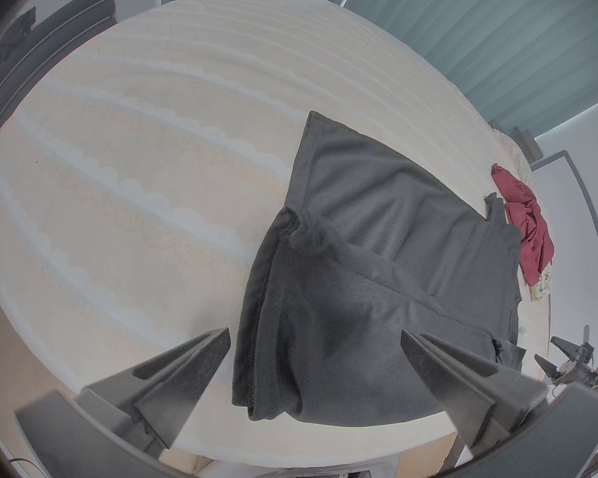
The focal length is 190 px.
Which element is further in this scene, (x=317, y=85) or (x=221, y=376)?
(x=317, y=85)

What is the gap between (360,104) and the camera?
0.746 ft

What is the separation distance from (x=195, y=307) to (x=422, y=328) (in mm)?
199

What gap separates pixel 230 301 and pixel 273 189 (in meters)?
0.091

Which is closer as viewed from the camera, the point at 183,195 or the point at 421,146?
the point at 183,195

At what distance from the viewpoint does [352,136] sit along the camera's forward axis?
0.186m

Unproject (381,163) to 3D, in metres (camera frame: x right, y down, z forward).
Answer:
(0.091, -0.086, 0.189)

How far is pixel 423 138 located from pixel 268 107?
0.881 feet

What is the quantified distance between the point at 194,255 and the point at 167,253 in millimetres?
19

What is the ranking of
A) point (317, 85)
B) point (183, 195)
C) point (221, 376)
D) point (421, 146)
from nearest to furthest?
point (221, 376) → point (183, 195) → point (317, 85) → point (421, 146)

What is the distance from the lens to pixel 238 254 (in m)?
0.128

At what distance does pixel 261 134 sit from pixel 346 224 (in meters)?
0.115

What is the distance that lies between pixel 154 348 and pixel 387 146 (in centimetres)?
29.5

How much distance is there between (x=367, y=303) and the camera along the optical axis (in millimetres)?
141

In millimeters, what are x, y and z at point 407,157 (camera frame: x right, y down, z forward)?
(140, -107, 209)

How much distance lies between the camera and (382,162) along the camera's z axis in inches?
7.47

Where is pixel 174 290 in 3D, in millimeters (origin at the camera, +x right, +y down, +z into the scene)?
(-82, 33, 109)

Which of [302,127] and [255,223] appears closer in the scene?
[255,223]

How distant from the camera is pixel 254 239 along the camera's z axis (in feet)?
0.441

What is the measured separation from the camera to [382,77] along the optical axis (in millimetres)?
295

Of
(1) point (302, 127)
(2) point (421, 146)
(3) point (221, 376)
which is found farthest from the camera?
(2) point (421, 146)

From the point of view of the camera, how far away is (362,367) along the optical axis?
124 mm

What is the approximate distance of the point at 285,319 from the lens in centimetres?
12.1
